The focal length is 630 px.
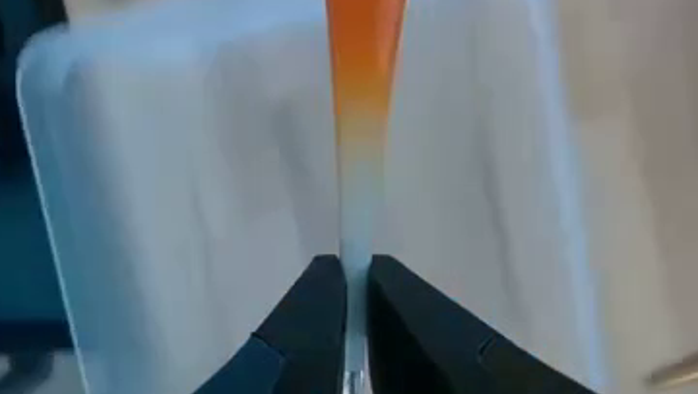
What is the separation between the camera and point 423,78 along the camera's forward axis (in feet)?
0.769

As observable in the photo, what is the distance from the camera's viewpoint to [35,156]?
314 mm

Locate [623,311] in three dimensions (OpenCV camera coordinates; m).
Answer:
(0.094, 0.039, 0.224)

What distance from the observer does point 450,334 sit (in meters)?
0.077

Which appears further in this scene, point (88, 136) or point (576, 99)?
point (88, 136)

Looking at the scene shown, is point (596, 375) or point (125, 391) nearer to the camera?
point (596, 375)

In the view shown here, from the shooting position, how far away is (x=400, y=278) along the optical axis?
0.313ft

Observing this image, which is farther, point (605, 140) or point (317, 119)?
point (317, 119)

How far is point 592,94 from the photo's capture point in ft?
0.703

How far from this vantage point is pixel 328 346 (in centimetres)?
7.3

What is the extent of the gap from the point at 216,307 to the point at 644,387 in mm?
176

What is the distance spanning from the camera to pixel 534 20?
0.710 ft

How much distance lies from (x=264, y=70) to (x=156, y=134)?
6.5cm

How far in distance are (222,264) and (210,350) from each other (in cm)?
4.4

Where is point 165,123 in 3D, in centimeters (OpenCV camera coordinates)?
(-8.4, -3.4, 28.2)

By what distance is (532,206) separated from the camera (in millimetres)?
229

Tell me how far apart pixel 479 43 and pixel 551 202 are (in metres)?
0.061
